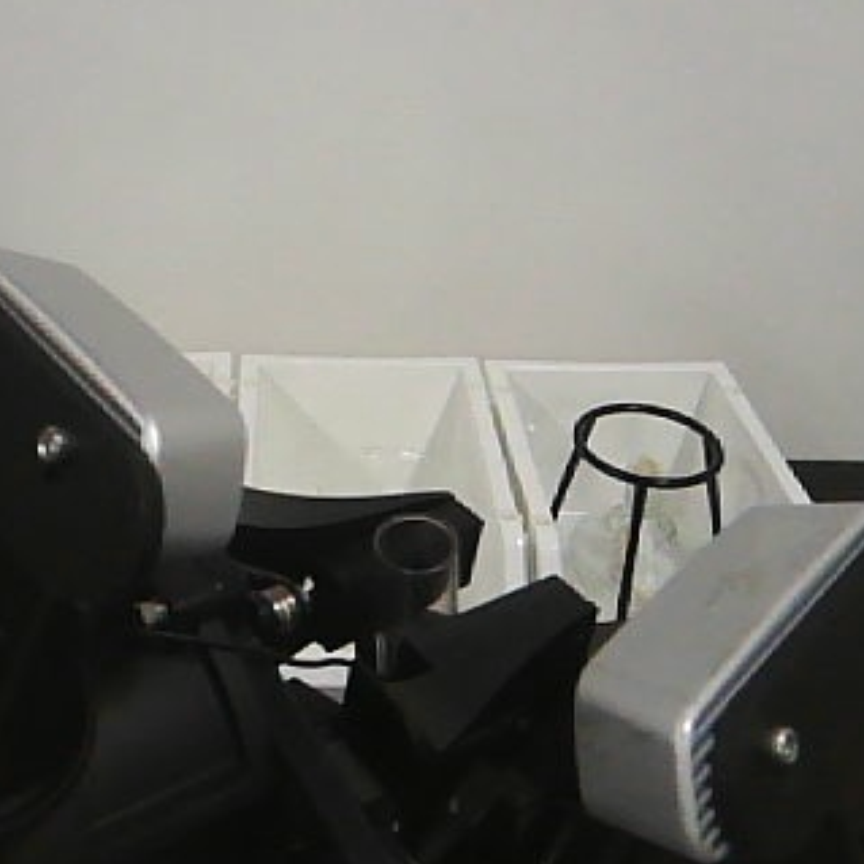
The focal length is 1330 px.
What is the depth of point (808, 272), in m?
0.902
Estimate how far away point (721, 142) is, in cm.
86.4
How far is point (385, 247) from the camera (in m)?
0.895
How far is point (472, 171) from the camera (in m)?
0.868
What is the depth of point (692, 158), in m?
0.867
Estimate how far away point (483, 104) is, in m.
0.853
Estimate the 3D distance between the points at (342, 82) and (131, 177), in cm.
15.2
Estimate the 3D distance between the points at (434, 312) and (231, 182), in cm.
16.6
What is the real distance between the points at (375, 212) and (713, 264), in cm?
23.2
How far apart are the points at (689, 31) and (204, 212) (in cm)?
33.1
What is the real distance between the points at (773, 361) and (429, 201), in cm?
27.6
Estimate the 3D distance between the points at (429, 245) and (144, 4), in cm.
24.4
